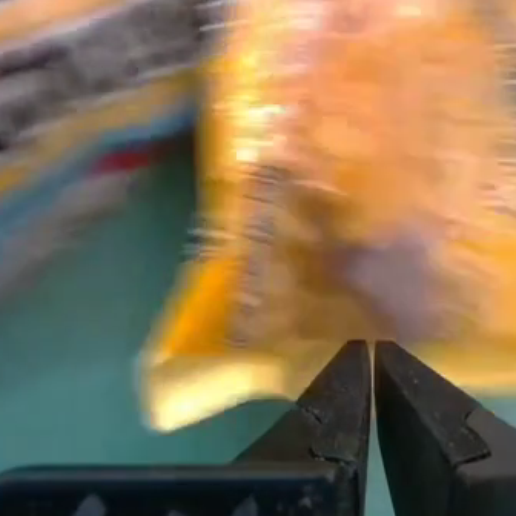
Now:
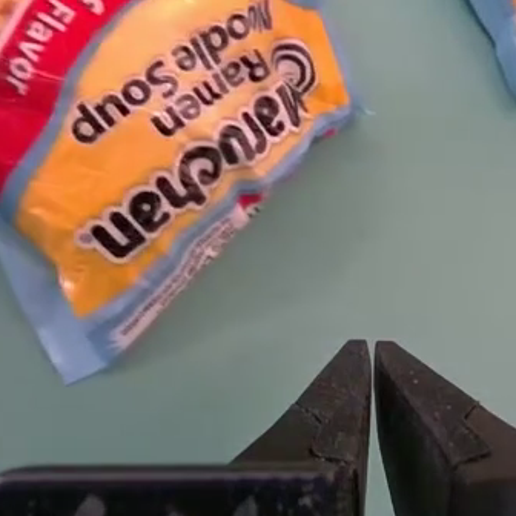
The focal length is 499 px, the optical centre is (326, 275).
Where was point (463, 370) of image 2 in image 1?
hidden
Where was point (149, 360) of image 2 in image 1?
out of view
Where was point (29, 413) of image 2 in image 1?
out of view
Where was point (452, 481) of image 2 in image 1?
on the gripper
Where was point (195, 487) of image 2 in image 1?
on the gripper
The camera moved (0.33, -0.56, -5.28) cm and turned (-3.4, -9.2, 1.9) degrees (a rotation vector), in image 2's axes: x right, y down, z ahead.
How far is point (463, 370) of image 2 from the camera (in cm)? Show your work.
In image 1: hidden, so can't triangulate
Estimated depth ≈ 18.8 cm
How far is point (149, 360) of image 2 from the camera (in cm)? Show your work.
In image 1: out of view, so can't triangulate
Estimated depth ≈ 14.6 cm
